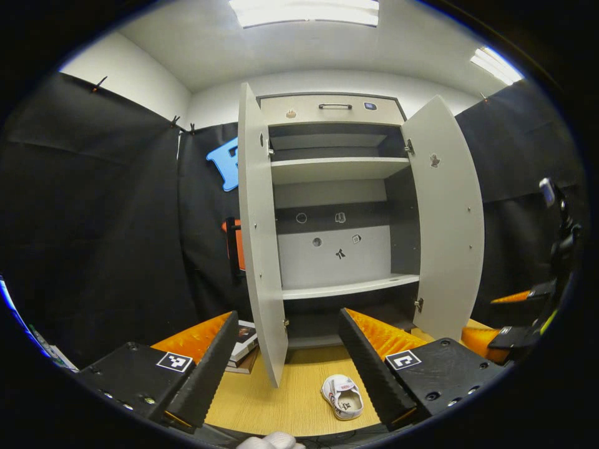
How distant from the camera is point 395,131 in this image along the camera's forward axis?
1.954 ft

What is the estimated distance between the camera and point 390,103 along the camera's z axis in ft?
1.792

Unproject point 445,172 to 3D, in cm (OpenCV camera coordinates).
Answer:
(37.6, -15.3, 39.8)

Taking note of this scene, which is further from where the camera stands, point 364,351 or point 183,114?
point 183,114

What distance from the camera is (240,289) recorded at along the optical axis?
98.7cm

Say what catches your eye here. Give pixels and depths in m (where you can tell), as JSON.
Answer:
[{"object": "white shoe", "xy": [342, 396]}, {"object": "shoe cabinet", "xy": [341, 187], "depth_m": 0.828}]

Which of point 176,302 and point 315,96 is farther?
point 176,302

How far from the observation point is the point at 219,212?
3.361 feet

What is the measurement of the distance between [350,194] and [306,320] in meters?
0.606

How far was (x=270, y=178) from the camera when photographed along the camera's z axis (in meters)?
0.529

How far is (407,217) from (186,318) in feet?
3.846

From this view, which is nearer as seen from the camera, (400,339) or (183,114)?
(400,339)

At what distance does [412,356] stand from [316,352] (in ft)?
2.299

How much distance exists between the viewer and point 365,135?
66.2 cm

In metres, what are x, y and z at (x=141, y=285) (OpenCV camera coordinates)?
(-0.684, 0.302, 0.627)

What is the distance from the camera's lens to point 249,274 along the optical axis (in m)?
0.293

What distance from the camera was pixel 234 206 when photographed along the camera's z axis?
1.042 metres

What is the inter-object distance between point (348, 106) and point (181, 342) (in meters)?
0.733
